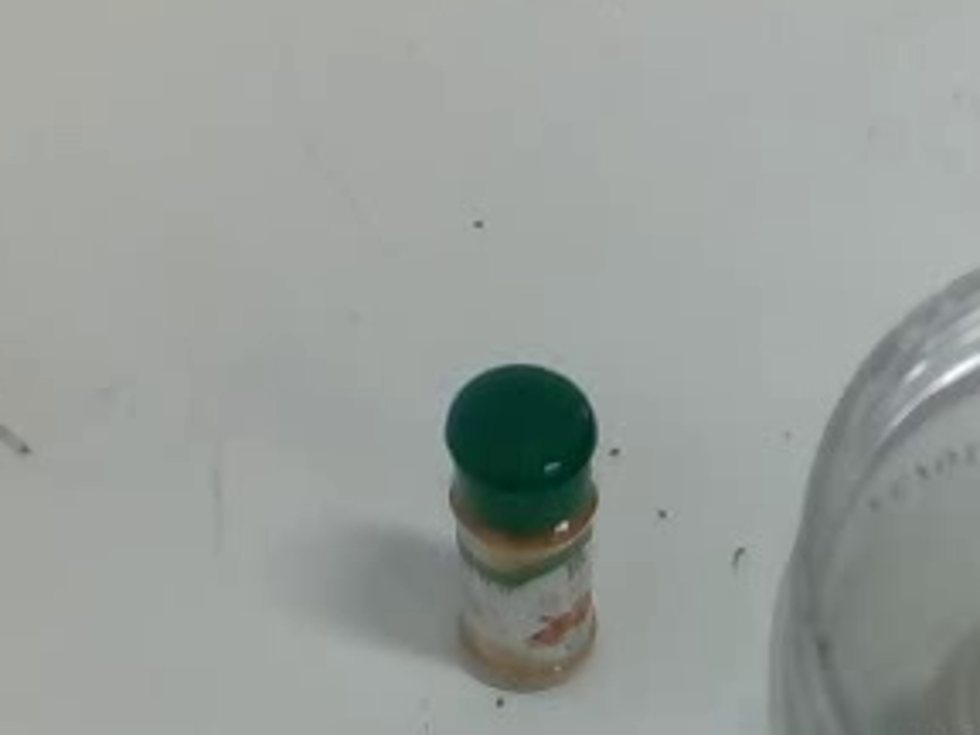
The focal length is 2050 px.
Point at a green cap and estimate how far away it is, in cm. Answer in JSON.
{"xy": [525, 420], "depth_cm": 49.2}
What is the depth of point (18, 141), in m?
0.66
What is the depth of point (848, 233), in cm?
66.8
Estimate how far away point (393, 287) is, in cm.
64.0
